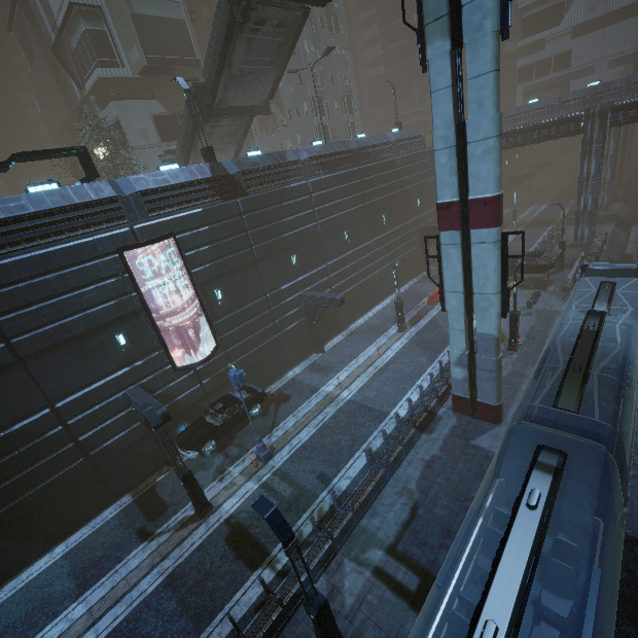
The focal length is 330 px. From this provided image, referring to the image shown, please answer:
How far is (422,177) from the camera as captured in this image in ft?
110

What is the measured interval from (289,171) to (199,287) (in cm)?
1023

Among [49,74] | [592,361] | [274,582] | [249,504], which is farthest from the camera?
[49,74]

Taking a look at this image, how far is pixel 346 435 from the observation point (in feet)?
54.9

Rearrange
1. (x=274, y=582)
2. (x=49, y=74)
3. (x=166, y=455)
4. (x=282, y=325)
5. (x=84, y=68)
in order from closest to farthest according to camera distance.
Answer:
(x=274, y=582)
(x=166, y=455)
(x=282, y=325)
(x=84, y=68)
(x=49, y=74)

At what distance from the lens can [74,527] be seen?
49.7 feet

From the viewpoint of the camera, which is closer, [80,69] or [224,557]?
[224,557]

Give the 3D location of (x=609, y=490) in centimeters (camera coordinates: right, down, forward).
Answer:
(733, 432, 829)

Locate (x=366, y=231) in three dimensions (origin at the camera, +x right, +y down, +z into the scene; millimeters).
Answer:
(4116, -7577, 28384)

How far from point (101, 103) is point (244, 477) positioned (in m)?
38.6

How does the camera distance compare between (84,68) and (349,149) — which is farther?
(84,68)

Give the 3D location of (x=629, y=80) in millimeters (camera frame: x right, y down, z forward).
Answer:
(32853, -25229, 34960)

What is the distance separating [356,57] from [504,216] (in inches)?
1551

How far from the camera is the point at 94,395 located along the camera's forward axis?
1490 centimetres

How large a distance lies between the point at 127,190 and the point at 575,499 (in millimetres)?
20000

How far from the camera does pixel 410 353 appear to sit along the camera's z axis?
22228 millimetres

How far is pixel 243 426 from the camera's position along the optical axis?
63.1 feet

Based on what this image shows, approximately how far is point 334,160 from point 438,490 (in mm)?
22828

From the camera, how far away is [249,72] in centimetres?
2011

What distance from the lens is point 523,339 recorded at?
20811mm

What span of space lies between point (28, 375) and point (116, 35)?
33155 millimetres

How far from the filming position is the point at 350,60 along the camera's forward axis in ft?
152

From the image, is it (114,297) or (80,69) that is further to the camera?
(80,69)
